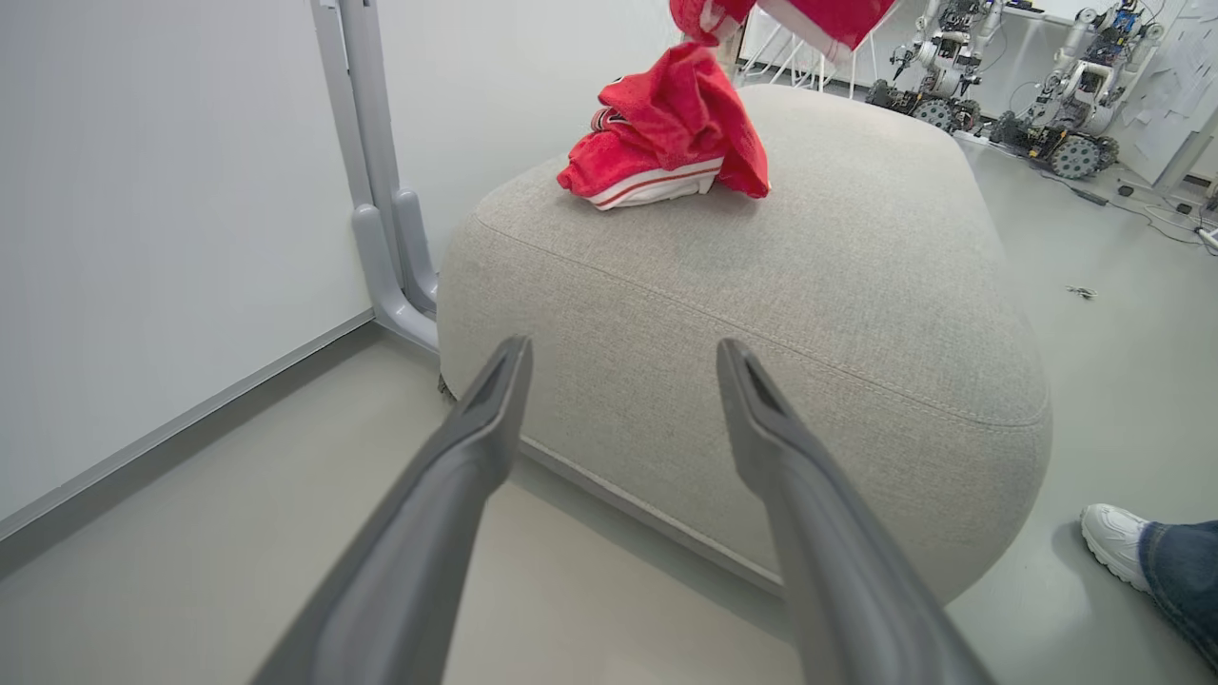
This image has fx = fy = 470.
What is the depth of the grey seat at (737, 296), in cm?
39.8
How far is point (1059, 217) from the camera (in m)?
1.79
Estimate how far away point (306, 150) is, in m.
0.53
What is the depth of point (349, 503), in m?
0.53
